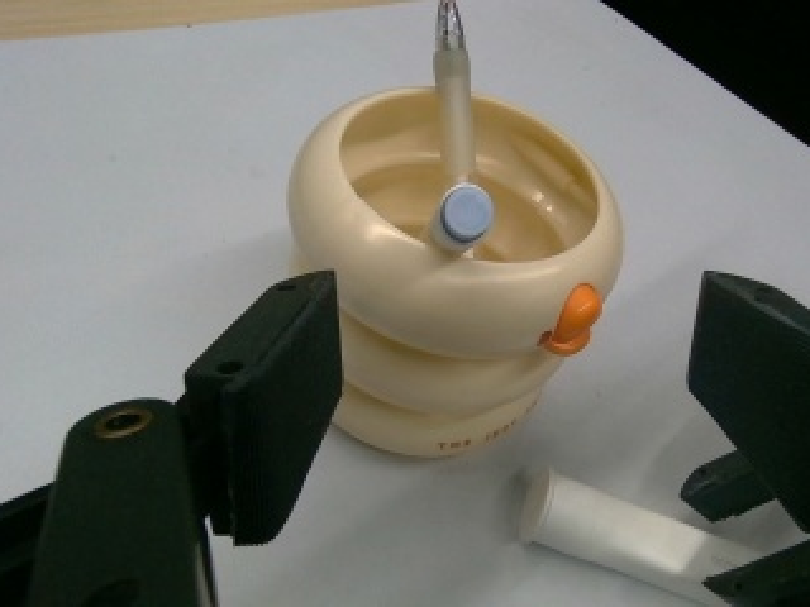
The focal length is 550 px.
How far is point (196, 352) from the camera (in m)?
0.210
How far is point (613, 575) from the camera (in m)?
0.197
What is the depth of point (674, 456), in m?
0.235
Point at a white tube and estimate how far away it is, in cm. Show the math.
Position in the image: (580, 522)
Endpoints: (624, 572), (648, 513)
Size in pixels = √((648 − 624)² + (572 − 513)²) = 64 px
True size ≈ 2.1 cm
Depth = focal length × true size / size in pixels = 550 × 2.1 / 64 = 18.0 cm
